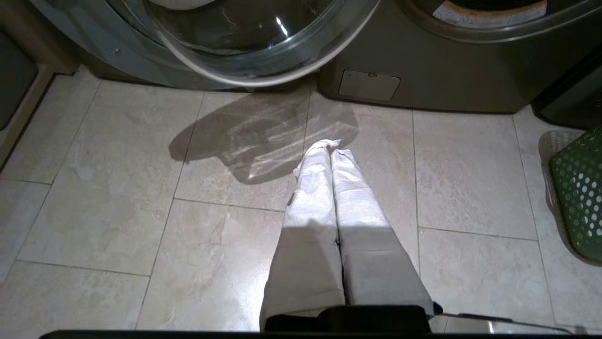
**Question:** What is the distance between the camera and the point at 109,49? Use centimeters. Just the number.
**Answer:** 43.6

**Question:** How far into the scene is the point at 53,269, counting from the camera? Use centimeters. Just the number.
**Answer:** 77.0

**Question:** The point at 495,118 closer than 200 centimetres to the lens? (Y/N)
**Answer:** Y

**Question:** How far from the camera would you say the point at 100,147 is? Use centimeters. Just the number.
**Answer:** 90.7

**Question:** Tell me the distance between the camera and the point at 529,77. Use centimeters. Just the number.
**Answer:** 83.0

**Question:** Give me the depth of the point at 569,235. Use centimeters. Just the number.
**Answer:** 82.0

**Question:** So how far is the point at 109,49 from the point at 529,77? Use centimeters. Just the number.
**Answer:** 97.7

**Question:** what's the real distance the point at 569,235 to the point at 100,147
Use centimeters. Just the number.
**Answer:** 132.9

